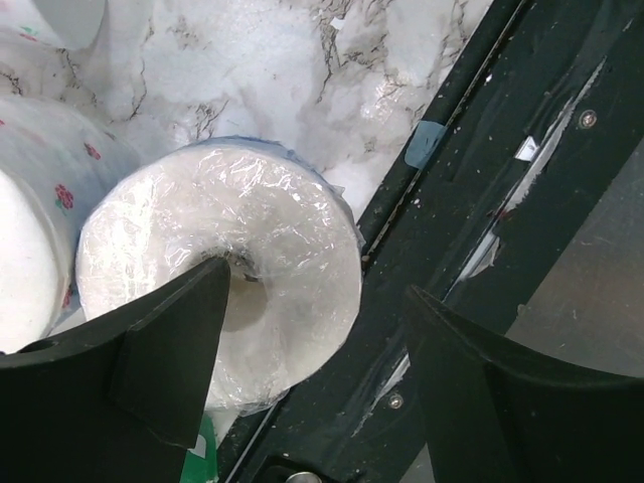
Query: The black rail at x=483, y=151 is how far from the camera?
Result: From the viewpoint of this photo, the black rail at x=483, y=151 is 0.260 m away.
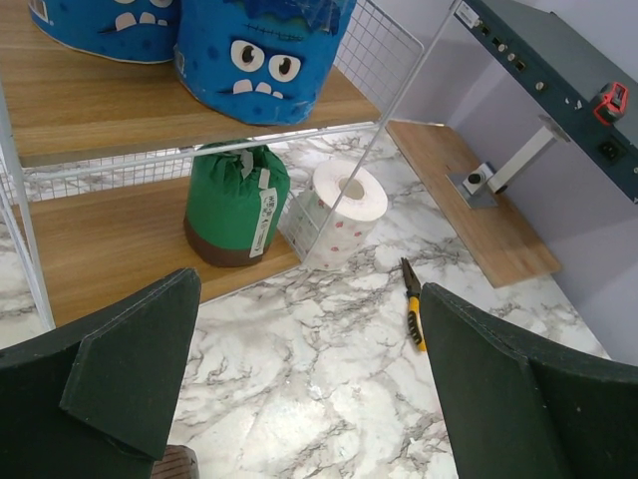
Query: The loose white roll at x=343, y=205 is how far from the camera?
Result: From the viewpoint of this photo, the loose white roll at x=343, y=205 is 0.491 m away.
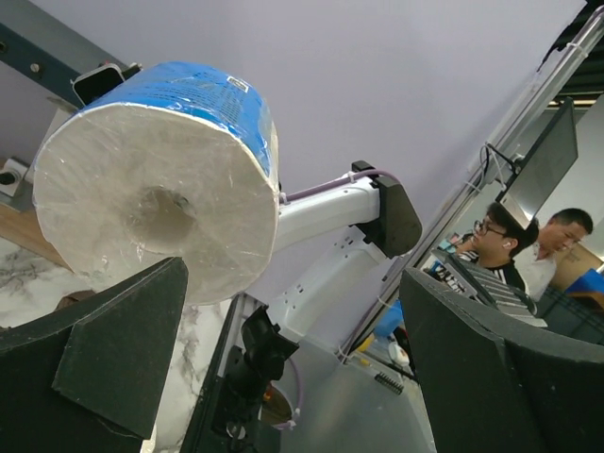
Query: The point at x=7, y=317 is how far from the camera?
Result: From the viewpoint of this photo, the point at x=7, y=317 is 0.483 m away.
